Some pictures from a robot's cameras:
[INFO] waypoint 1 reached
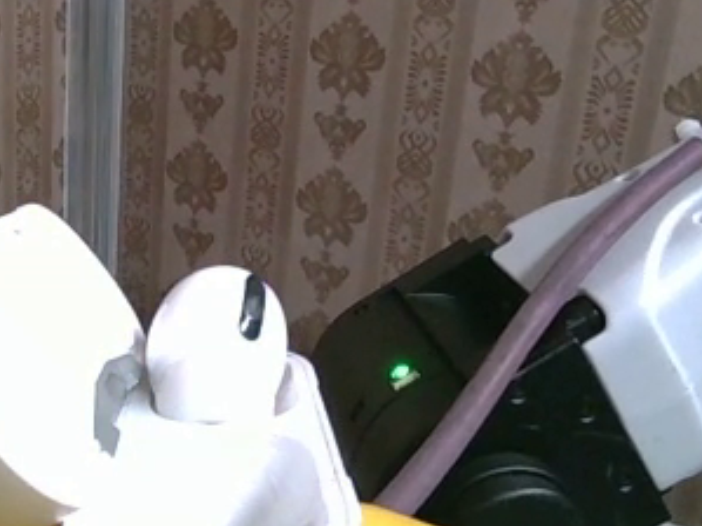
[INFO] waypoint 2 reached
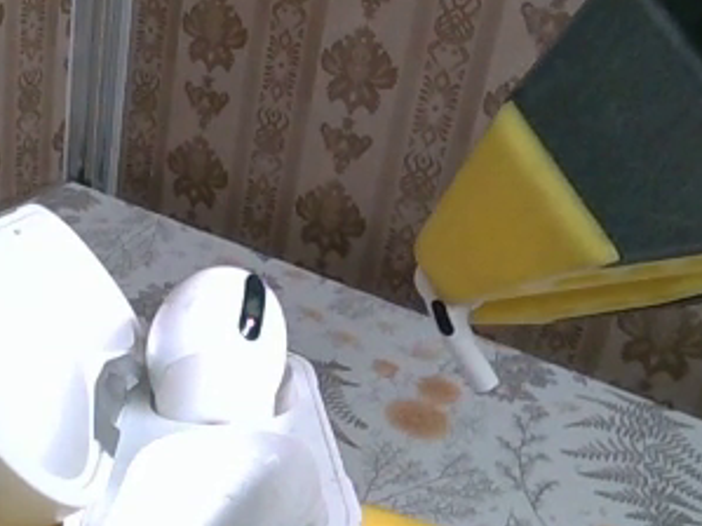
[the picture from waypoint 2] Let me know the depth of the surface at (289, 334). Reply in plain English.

The camera is 674 millimetres from the surface at (289, 334).

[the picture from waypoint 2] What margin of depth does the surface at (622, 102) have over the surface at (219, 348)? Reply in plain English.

93 millimetres.

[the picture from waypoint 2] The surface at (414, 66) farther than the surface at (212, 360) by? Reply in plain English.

Estimated 664 millimetres.

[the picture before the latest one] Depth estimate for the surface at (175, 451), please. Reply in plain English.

About 72 millimetres from the camera.

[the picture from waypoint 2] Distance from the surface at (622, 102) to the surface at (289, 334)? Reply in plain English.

About 519 millimetres.

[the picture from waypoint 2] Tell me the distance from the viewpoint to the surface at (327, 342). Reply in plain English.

Depth: 675 millimetres.

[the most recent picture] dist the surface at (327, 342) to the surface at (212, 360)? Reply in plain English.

Roughly 600 millimetres in a straight line.

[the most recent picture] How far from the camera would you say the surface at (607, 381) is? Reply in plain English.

Its depth is about 771 millimetres.

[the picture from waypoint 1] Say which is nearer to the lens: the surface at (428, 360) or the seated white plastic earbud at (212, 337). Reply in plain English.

The seated white plastic earbud at (212, 337).

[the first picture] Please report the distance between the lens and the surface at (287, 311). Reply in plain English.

870 millimetres or so.

